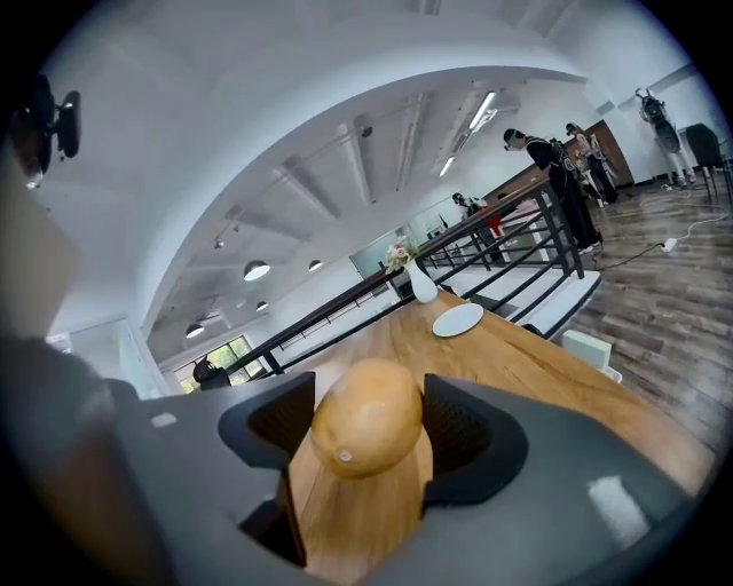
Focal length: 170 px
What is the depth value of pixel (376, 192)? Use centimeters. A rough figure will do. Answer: 616 cm
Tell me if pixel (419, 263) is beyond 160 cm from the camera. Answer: no
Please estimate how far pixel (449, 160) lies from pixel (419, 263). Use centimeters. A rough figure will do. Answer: 618 cm
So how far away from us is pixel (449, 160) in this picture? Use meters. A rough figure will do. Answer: 4.75 m
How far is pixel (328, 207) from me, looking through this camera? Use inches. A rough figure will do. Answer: 219 in
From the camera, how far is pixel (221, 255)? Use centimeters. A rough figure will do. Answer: 386 cm
